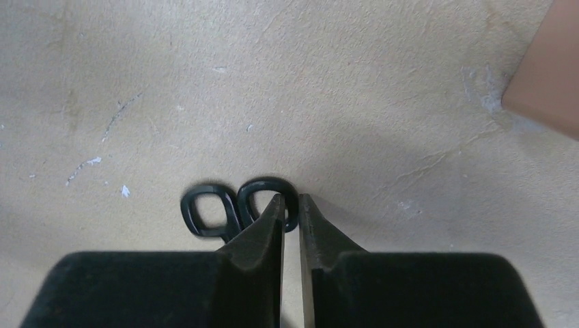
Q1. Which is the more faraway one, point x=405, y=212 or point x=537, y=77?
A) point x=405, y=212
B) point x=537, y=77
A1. A

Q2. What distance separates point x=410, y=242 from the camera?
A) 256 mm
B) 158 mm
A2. B

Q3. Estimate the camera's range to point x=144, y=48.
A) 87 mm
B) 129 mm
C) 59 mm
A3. B

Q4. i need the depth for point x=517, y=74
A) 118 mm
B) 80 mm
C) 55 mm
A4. A

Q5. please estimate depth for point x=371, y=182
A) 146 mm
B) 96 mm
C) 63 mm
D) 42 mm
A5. A

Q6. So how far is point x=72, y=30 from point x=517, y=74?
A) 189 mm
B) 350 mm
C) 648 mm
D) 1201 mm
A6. A

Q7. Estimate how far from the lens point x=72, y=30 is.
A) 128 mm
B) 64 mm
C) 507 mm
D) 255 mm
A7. A

